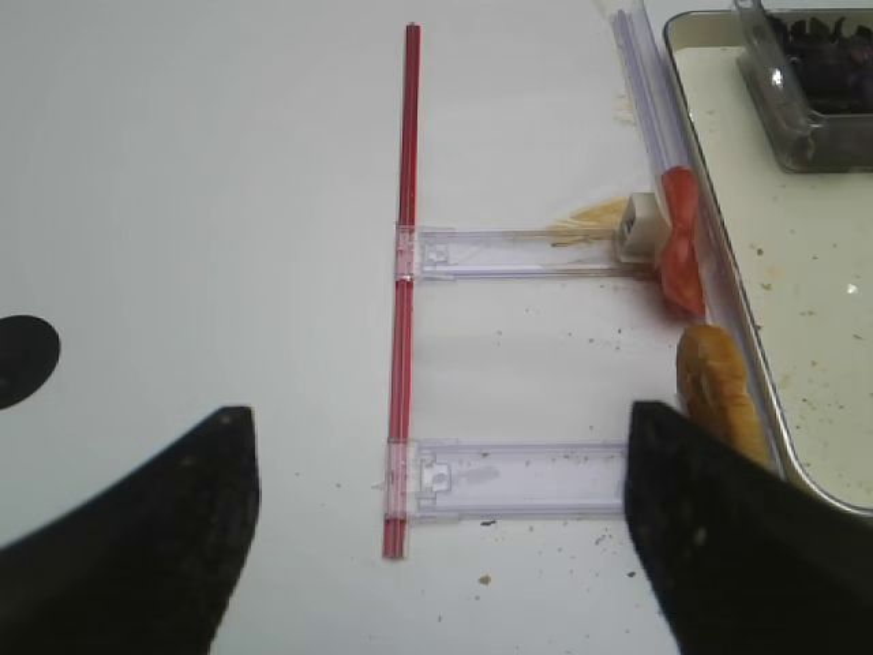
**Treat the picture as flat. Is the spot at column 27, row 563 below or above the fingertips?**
Below.

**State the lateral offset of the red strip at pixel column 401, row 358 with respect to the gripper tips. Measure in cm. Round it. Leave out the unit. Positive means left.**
2

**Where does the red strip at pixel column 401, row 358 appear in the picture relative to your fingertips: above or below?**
Above.

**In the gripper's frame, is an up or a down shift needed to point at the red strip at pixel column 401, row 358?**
down

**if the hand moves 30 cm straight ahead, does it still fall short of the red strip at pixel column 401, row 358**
No.

